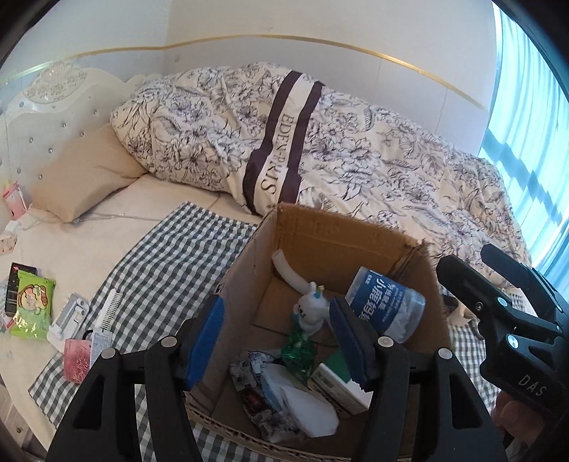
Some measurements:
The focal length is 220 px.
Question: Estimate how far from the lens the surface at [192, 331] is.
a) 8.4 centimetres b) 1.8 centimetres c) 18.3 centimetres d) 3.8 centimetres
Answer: a) 8.4 centimetres

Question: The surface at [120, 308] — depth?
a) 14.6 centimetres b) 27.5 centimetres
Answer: b) 27.5 centimetres

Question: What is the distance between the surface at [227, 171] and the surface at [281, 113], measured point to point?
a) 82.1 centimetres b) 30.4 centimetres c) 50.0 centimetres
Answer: b) 30.4 centimetres

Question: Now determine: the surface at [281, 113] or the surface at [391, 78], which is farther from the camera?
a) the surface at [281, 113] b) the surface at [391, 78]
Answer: b) the surface at [391, 78]

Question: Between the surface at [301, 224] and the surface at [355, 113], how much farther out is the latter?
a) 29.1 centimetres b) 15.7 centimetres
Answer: a) 29.1 centimetres

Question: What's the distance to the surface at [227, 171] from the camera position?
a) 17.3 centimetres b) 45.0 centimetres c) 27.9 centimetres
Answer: b) 45.0 centimetres

